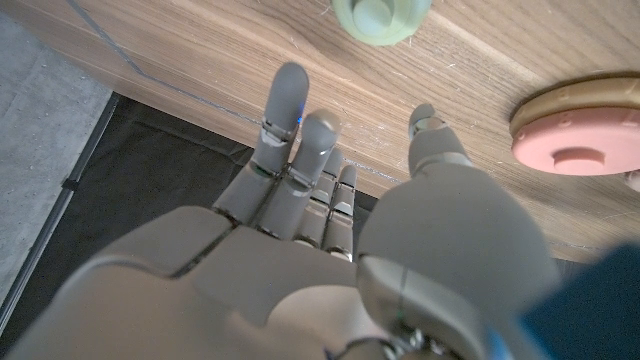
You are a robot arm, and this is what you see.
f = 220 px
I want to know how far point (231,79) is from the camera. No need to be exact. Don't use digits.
thirty-three centimetres
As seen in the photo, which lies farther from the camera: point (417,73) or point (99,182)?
point (99,182)
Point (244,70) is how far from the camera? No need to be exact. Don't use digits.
thirty centimetres
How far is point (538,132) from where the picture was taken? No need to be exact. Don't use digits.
seventeen centimetres
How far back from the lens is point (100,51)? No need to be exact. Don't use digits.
forty centimetres
